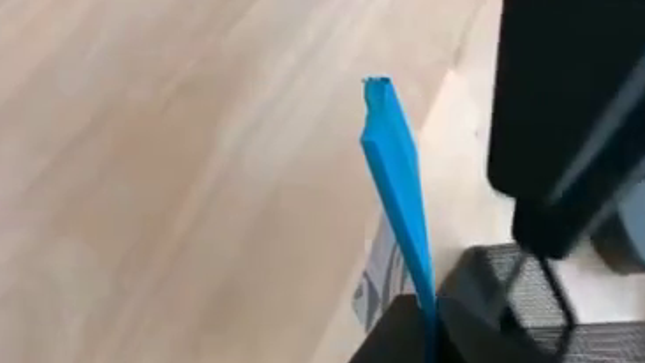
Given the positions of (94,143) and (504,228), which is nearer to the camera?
(94,143)

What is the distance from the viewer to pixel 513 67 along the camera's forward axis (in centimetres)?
9.1

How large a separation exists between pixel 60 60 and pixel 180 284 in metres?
0.071

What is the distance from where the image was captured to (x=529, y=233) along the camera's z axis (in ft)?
0.357

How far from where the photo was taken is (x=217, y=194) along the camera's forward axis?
0.189 meters

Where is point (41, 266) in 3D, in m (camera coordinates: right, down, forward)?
(-0.072, 0.022, 0.150)

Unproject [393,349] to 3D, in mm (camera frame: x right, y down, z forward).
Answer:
(10, 24, 78)

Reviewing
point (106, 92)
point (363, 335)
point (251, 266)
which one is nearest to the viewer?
point (106, 92)

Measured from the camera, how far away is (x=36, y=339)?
145 millimetres

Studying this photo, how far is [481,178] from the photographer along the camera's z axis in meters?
0.299

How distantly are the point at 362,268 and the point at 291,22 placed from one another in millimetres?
100

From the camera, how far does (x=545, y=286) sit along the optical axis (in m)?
0.262

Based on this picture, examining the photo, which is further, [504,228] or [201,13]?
[504,228]

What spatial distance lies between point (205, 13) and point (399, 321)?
0.146 m

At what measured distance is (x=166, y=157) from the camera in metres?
0.180

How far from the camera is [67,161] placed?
160 millimetres

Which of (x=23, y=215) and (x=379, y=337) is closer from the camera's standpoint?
(x=379, y=337)

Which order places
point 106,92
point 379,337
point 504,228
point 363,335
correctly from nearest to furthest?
point 379,337, point 106,92, point 363,335, point 504,228

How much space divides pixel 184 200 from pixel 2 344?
6.3cm

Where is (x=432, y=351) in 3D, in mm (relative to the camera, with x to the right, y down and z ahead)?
(17, 26, 84)

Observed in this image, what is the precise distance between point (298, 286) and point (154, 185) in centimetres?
6.2

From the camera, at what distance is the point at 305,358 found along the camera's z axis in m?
0.199

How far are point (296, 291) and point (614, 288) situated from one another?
0.292 meters
